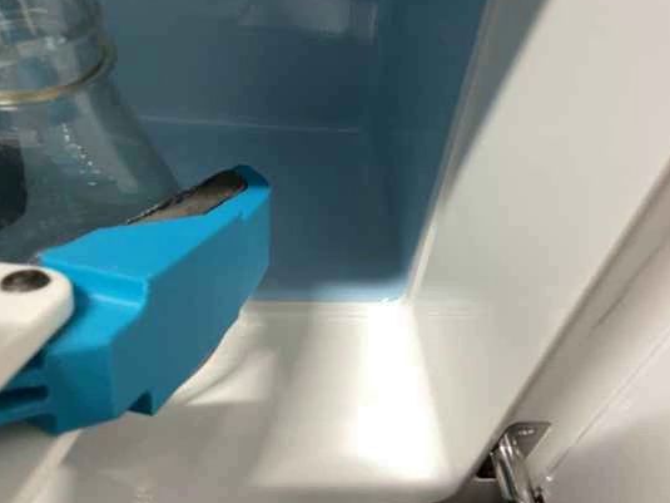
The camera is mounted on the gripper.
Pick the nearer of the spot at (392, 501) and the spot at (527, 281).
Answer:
the spot at (527, 281)
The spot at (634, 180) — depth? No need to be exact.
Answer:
88mm
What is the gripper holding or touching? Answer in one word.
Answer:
Flask
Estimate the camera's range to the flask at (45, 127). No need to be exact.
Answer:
119mm
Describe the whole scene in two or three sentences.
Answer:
A bright blue gripper finger with a dark pad reaches in from the left, next to a clear glass flask that is partly cut off by the edge of the photo. Behind them is a recessed space with a blue back and glossy white surfaces below and to the right. A shiny metal fitting that looks like a hinge is visible at the lower right.
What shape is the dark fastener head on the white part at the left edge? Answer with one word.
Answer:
Round
